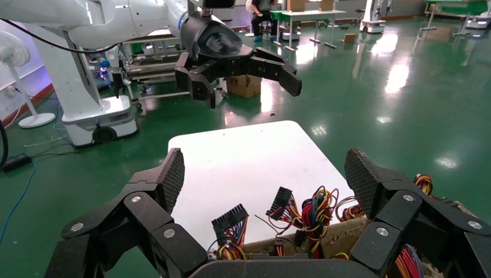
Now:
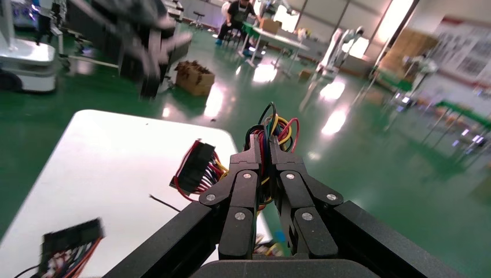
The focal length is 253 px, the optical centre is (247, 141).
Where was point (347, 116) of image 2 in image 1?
[411, 66]
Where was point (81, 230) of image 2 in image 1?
[233, 214]
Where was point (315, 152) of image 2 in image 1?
[384, 115]
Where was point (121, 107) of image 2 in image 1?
[190, 128]
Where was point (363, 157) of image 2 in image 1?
[443, 104]
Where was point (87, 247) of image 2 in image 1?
[241, 223]
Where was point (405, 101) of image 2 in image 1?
[482, 23]
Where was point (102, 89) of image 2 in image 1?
[171, 117]
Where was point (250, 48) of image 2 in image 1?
[284, 34]
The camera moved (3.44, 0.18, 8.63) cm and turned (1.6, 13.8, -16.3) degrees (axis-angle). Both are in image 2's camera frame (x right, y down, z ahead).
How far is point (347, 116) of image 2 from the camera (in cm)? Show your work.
In image 1: (411, 66)
Lens distortion: small
Corrected for the turn = (411, 66) rotated by (-1.6, -13.8, 16.3) degrees = (346, 117)
Parallax in x = 346 - 347 = -1 px, too small to triangulate
Depth ≈ 449.8 cm
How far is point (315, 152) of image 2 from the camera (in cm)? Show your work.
In image 1: (384, 115)
Lens distortion: small
Corrected for the turn = (384, 115) rotated by (-1.6, -13.8, 16.3) degrees = (314, 152)
Parallax in x = 314 - 315 = -1 px, too small to triangulate
Depth ≈ 289.1 cm
